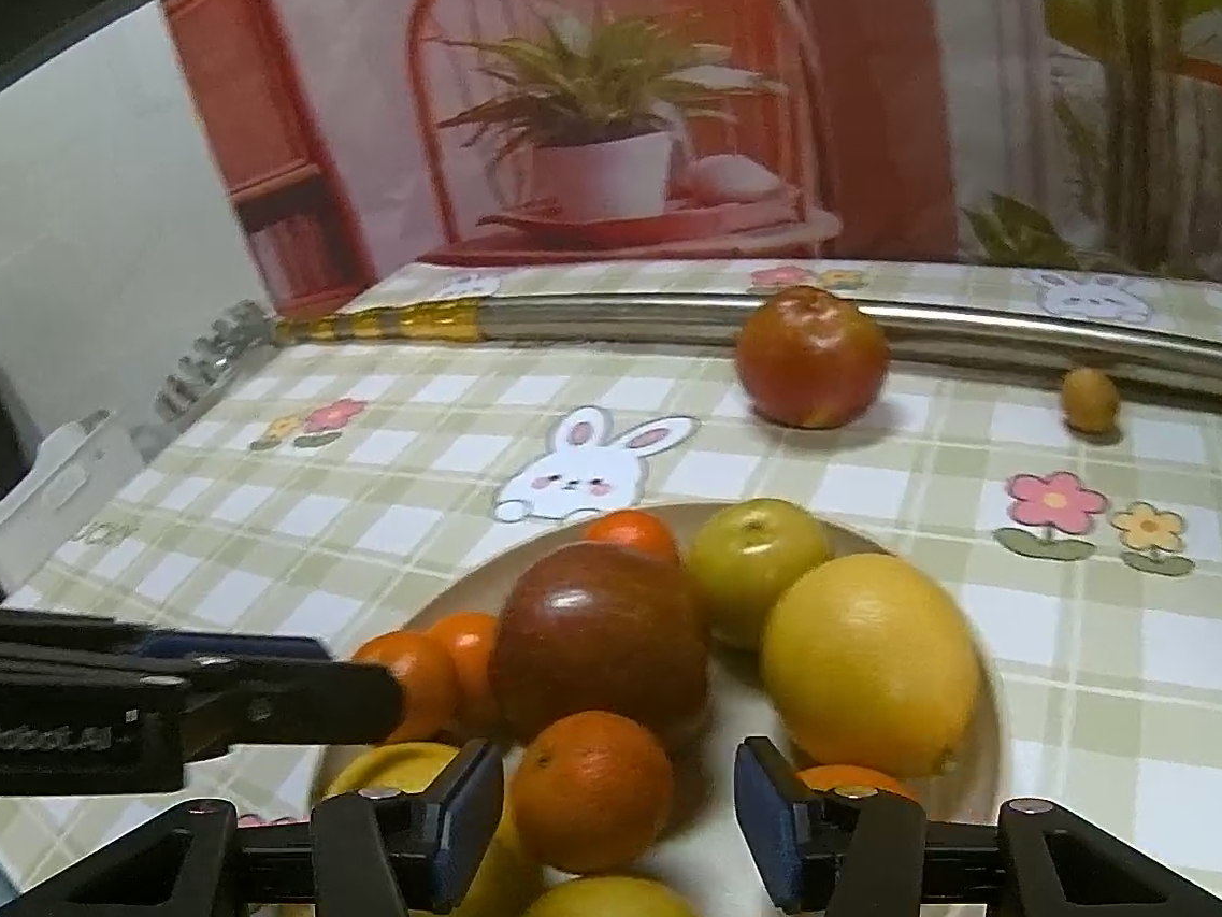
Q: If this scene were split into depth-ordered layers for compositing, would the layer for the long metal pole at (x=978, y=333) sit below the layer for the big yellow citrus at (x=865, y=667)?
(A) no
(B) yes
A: B
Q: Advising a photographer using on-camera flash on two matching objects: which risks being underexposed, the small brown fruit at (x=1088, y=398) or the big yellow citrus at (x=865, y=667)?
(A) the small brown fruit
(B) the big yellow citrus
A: A
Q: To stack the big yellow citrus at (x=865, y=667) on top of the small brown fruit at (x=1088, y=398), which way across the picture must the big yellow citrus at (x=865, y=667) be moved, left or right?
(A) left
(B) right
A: B
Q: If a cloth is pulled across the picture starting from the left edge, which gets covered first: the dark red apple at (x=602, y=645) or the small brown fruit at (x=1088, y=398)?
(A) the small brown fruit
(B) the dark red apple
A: B
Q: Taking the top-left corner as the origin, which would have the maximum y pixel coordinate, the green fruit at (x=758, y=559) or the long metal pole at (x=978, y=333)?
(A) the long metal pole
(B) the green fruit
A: B
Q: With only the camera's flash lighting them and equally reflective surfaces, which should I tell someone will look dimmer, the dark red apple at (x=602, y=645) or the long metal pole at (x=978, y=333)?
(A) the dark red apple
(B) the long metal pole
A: B
